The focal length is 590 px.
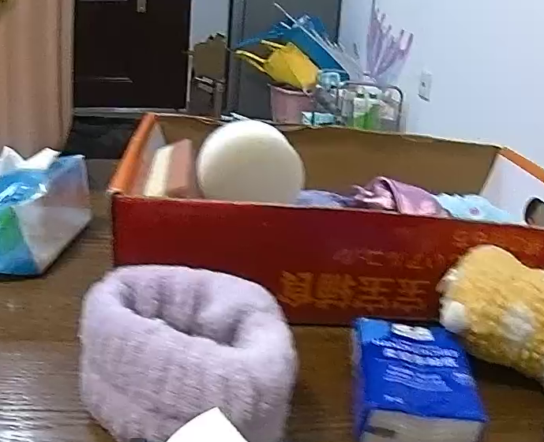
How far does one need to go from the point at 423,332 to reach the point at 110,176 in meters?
0.378

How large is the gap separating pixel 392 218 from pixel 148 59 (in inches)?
185.53

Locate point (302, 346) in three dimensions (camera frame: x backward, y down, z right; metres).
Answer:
(-0.311, 0.066, 0.016)

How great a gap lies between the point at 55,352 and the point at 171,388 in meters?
0.107

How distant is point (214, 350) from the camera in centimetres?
20.9

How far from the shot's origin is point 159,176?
1.051 ft

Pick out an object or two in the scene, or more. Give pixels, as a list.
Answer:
- purple band (187,350)

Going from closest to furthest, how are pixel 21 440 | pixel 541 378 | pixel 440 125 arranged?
pixel 21 440 → pixel 541 378 → pixel 440 125

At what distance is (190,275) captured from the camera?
256mm

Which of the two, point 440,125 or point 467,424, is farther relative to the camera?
point 440,125

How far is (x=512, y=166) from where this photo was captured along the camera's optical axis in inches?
20.35

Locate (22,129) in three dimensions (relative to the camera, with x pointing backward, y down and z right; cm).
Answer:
(-46.0, -8.2, -20.5)

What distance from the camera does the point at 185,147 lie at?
1.206 feet

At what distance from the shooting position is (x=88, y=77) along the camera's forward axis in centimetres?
468.6

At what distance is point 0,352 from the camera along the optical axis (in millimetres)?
273

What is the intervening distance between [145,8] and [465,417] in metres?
4.809

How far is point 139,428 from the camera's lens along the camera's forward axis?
20.7 cm

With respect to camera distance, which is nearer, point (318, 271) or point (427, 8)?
point (318, 271)
